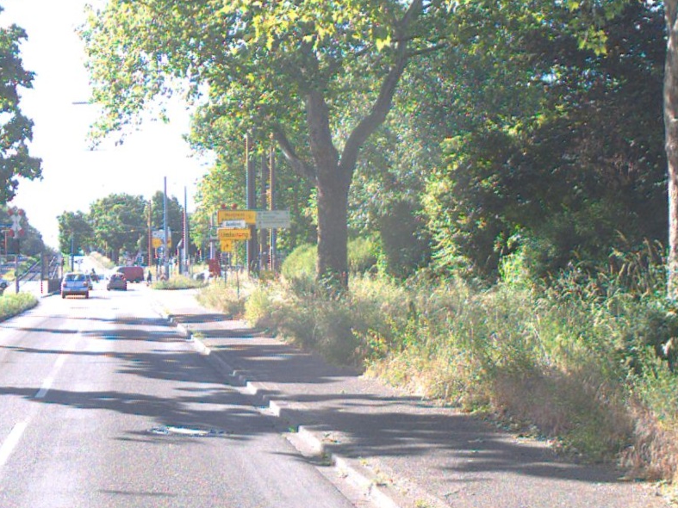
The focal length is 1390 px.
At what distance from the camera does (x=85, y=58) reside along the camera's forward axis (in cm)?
3486

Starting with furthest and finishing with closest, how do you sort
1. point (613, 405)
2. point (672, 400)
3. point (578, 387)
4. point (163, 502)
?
1. point (578, 387)
2. point (613, 405)
3. point (672, 400)
4. point (163, 502)

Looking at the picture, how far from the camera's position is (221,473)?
34.7ft

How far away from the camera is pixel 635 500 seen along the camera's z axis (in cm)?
869

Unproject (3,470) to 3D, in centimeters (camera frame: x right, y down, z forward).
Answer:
(-255, 158, 1038)

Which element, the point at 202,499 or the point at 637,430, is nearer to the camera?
the point at 202,499

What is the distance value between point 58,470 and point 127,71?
88.6 feet

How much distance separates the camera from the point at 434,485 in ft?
31.2

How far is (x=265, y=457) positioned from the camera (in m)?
11.3

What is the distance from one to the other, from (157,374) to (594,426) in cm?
1060

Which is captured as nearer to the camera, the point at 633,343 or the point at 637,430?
the point at 637,430

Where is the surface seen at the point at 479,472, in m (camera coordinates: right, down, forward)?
(0.98, 1.47, 10.01)

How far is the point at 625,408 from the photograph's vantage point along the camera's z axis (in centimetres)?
1070

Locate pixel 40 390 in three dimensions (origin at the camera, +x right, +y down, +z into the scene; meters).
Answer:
(-3.76, 1.65, 17.23)

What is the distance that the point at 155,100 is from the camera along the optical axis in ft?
123

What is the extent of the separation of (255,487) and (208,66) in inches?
974

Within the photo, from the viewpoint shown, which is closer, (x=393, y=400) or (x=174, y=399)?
(x=393, y=400)

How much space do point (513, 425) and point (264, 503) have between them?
12.8ft

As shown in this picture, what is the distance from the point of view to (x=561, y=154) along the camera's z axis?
27161 millimetres

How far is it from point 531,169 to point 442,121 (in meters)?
20.3

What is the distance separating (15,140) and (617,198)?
2880 cm

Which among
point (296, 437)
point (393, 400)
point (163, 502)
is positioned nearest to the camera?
point (163, 502)

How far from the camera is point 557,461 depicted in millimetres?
10292
